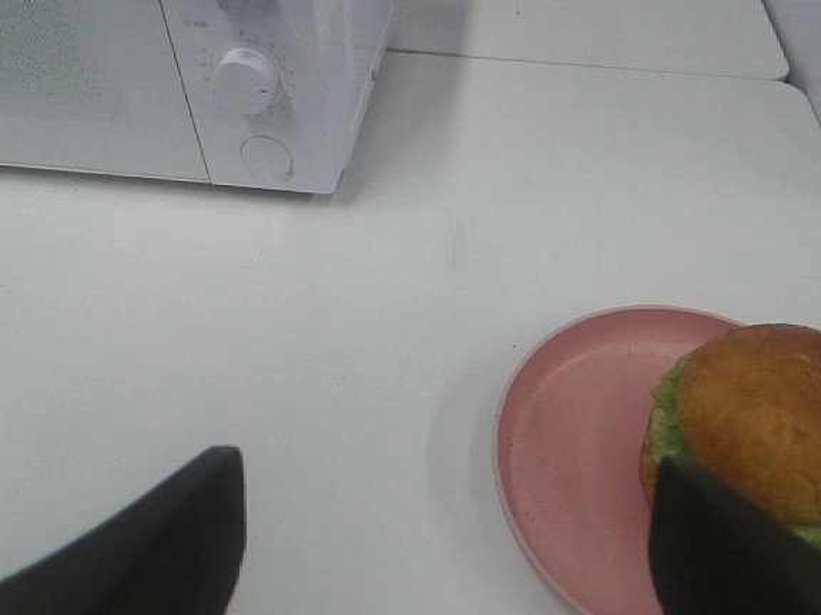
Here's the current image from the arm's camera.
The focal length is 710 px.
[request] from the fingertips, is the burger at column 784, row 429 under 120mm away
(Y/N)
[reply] N
